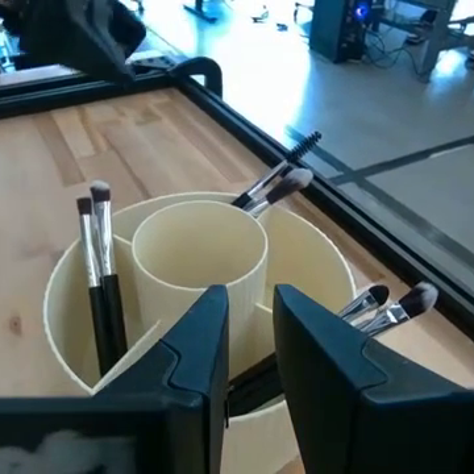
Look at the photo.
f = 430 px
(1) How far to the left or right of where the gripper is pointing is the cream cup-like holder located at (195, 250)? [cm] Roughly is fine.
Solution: My estimate is 2 centimetres left.
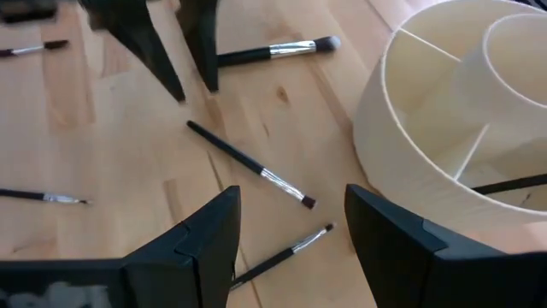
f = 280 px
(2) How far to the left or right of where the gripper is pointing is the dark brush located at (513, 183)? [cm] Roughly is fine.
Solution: My estimate is 14 centimetres right.
